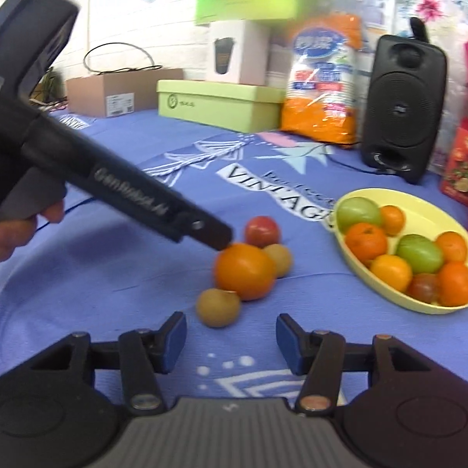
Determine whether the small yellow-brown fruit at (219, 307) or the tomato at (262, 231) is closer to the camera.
The small yellow-brown fruit
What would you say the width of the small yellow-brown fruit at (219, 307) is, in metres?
About 0.027 metres
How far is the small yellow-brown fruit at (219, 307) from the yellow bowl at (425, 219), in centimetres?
About 28.7 centimetres
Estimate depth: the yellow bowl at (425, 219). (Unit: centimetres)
About 29.3 centimetres
